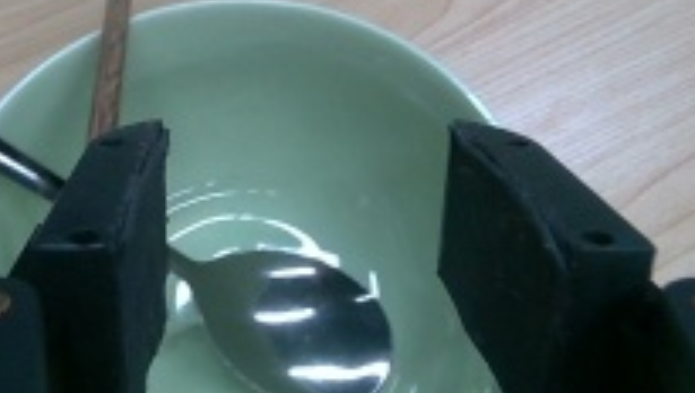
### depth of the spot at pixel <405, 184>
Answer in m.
0.187 metres

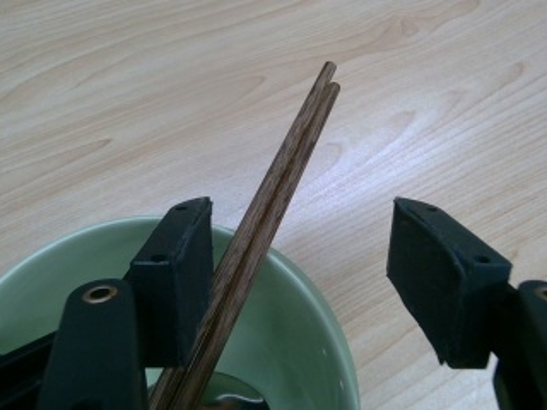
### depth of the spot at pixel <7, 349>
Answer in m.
0.112 metres

